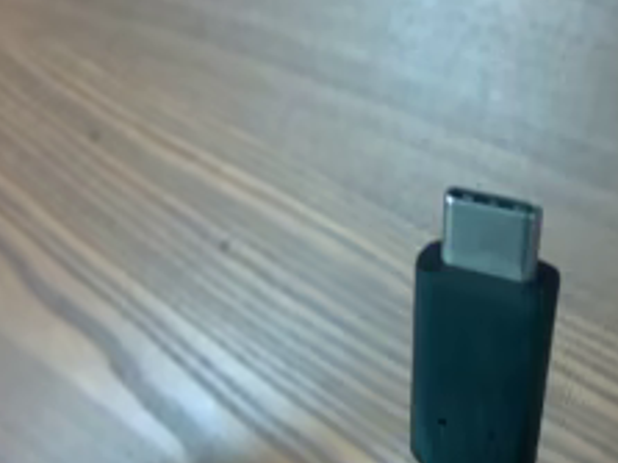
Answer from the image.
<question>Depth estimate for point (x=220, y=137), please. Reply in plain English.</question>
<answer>That's 43.2 cm.</answer>
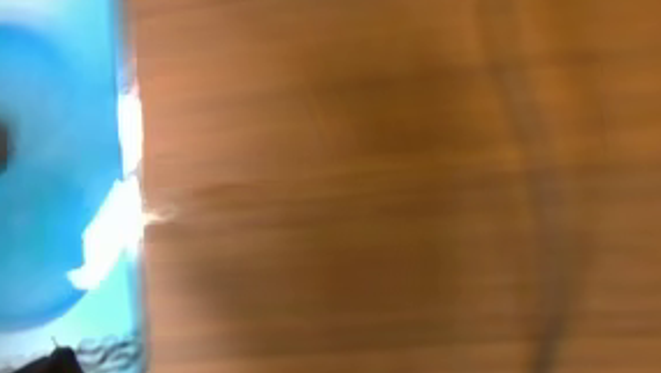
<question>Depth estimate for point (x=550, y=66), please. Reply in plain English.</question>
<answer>That's 37.2 cm.</answer>
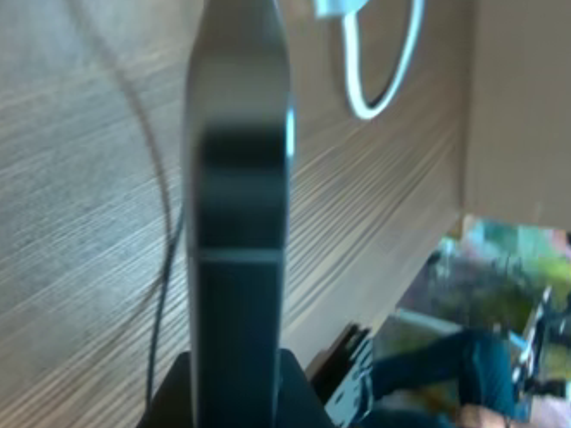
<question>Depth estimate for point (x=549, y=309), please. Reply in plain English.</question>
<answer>That's 221.1 cm.</answer>
